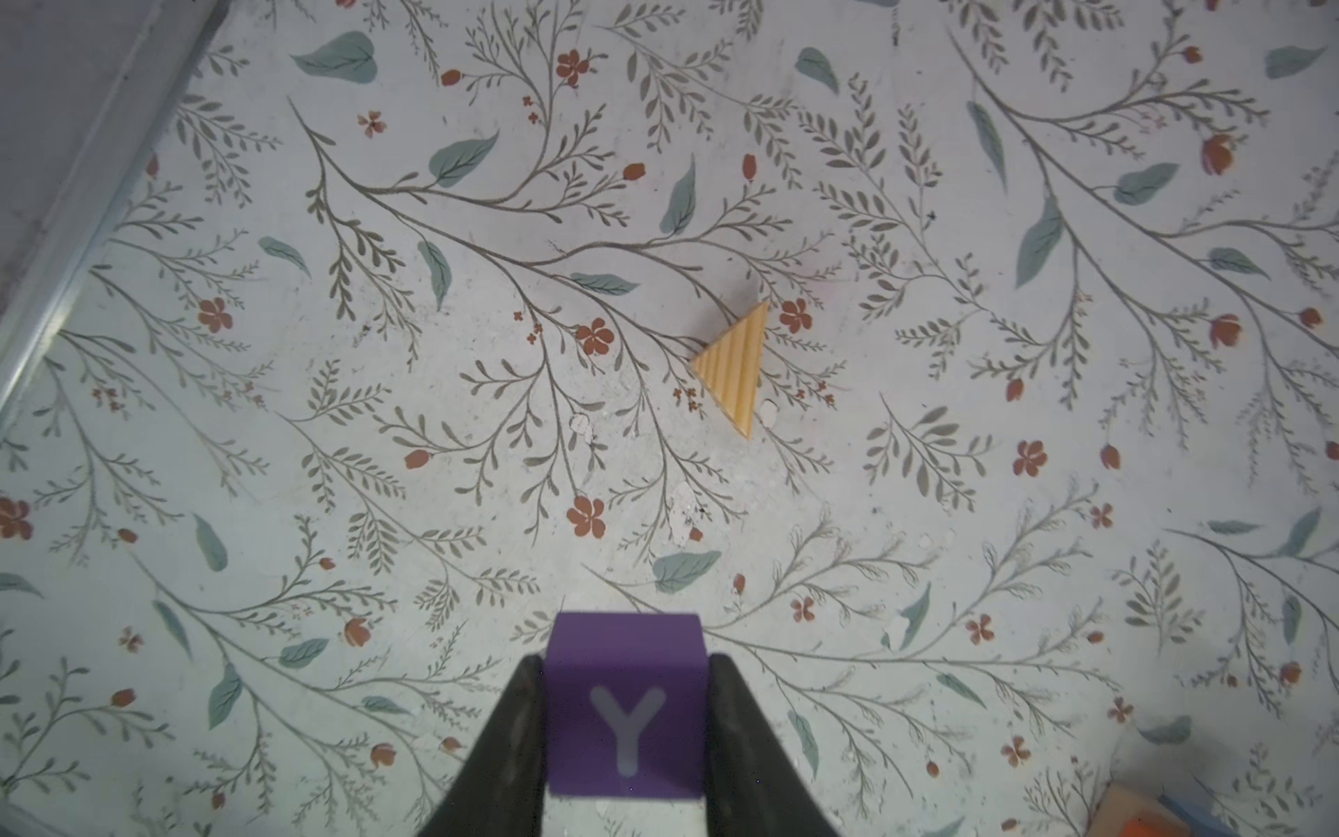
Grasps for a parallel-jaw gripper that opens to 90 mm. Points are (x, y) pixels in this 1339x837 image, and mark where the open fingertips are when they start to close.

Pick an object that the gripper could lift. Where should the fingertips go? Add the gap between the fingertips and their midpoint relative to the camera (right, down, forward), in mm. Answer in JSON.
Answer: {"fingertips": [[666, 359], [777, 375]], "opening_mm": 50, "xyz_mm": [40, -19, 209]}

